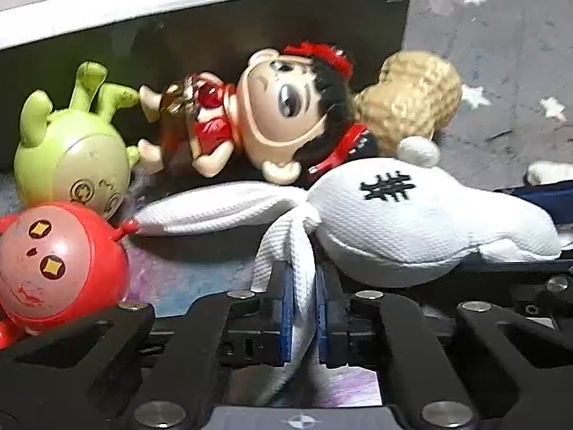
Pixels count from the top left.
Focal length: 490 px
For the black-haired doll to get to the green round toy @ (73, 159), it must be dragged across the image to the left.
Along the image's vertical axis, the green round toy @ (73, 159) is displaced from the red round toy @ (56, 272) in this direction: up.
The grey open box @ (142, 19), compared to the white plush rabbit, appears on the left side in the image.
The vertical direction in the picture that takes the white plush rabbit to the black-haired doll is up.
